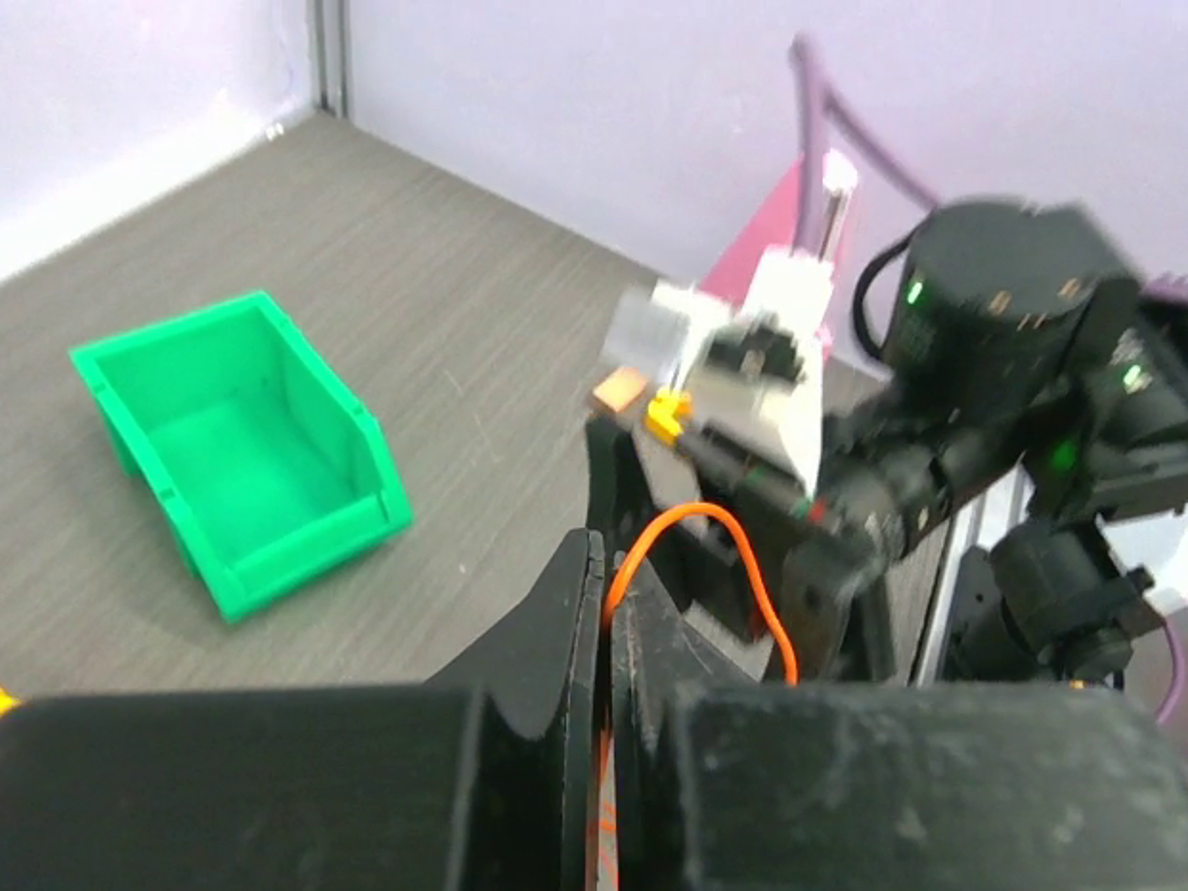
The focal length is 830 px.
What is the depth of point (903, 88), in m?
0.637
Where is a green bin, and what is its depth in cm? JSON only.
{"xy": [249, 440], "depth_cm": 55.6}
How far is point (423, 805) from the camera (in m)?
0.032
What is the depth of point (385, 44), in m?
0.809
